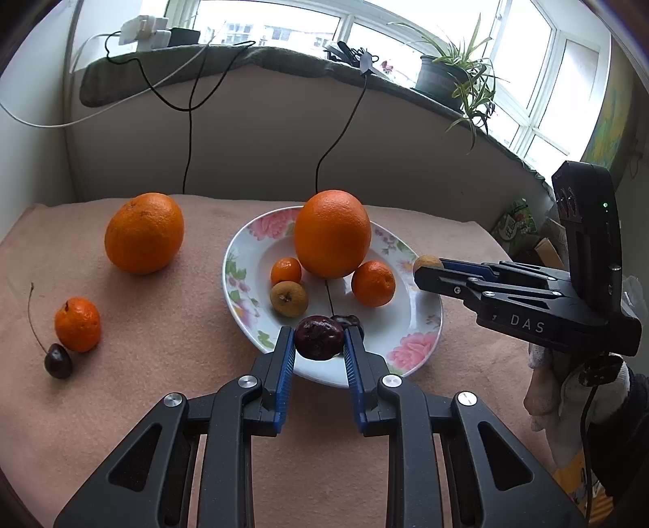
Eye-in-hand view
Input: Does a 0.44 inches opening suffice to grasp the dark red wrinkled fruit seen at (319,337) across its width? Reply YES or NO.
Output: NO
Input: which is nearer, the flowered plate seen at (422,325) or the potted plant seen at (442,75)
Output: The flowered plate
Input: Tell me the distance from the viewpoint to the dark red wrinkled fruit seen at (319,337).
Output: 4.2 inches
